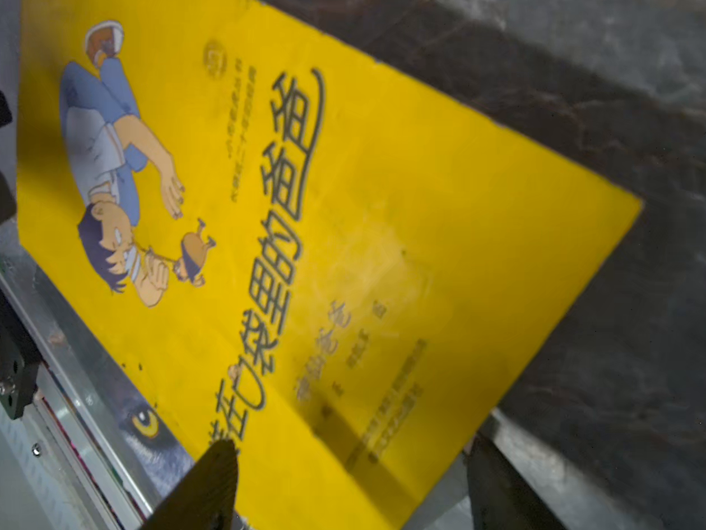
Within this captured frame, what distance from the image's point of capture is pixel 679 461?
0.093 m

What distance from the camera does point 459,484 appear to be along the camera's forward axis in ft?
0.401

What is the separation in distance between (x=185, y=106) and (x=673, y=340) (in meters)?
0.141

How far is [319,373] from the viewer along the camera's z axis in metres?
0.106

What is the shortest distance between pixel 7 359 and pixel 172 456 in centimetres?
20.3

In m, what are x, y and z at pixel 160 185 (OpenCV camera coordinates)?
(-0.065, -0.025, 0.126)

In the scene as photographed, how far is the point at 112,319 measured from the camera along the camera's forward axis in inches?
6.18

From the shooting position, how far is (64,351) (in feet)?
0.827

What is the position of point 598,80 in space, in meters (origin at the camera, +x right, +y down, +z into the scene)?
(0.058, -0.041, 0.088)

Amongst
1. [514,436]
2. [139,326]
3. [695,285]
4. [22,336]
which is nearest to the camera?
[695,285]

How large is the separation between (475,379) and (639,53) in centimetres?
7.7

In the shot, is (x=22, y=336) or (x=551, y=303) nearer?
(x=551, y=303)

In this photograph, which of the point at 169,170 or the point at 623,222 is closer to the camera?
the point at 623,222

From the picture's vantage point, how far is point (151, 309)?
142 mm

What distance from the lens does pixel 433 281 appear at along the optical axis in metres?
0.084

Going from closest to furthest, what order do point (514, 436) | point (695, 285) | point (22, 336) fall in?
point (695, 285)
point (514, 436)
point (22, 336)

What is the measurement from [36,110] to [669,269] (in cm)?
22.6

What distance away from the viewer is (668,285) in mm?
88

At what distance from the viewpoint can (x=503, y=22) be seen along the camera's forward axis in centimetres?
9.5

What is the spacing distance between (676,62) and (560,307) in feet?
0.191

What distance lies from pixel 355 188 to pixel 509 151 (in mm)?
34

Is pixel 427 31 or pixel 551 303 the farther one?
pixel 427 31

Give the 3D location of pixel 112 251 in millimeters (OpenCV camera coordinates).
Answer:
(-95, -5, 148)
